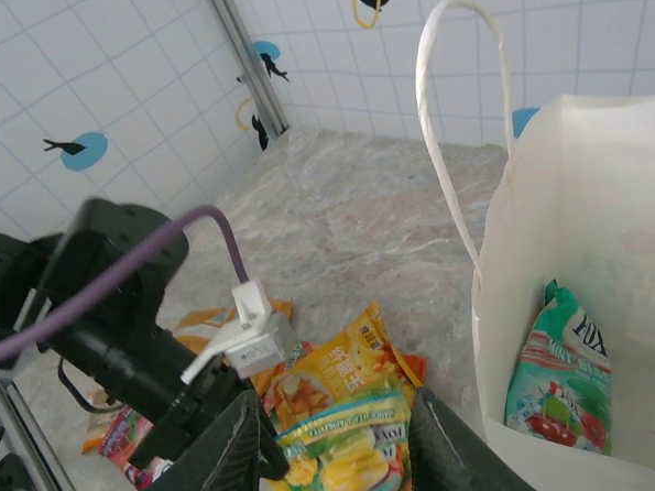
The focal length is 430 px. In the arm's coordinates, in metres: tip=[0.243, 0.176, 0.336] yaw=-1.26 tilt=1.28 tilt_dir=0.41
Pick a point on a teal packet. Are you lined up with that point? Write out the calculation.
Teal packet: at (554, 363)
Where the gripper would land if it went straight down: below the image
Gap right in the image ≈ 0.094 m
Gap up in the image ≈ 0.133 m
Image right, in the arm's axes = (cos(yaw), sin(yaw)) = (cos(-1.26), sin(-1.26)) = (0.306, -0.952)
Image up, in the arm's axes = (-sin(yaw), cos(yaw)) = (0.952, 0.306)
Move = gap right · image right + gap up · image up = 0.094 · (0.306, -0.952) + 0.133 · (0.952, 0.306) = (0.155, -0.049) m
Target = tip + move = (0.243, 0.176) + (0.155, -0.049) = (0.398, 0.127) m
Length of the move = √(0.155² + (-0.049)²) = 0.163 m
Lined up (within 0.02 m)? 0.163 ≥ 0.02, so no
